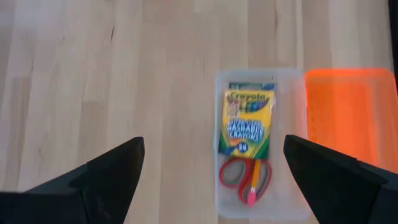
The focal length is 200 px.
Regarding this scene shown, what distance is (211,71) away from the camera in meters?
0.34

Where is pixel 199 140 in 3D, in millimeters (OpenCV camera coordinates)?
(4, 47, 328)

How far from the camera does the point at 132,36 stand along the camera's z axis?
1.172 ft

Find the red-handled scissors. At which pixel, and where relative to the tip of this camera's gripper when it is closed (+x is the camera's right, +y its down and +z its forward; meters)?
(239, 177), offset (0.055, 0.083, 0.202)

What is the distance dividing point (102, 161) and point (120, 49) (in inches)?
12.78

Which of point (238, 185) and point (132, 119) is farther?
point (132, 119)

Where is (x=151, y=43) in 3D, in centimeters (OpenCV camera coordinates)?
(-8.0, -11.9, 35.4)

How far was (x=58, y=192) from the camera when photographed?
0.05 meters

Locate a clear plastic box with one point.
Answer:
(288, 112)

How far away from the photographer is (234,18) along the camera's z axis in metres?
0.35

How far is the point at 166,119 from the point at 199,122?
0.179 feet

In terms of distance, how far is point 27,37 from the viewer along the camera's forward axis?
365 mm

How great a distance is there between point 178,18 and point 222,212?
0.33m

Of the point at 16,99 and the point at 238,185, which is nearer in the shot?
the point at 238,185

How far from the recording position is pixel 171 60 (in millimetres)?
348

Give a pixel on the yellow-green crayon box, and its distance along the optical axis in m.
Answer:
(249,121), 0.285 m

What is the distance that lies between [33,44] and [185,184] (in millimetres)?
367

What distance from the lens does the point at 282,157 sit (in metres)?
0.32

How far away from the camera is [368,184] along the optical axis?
62mm

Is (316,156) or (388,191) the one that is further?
(316,156)
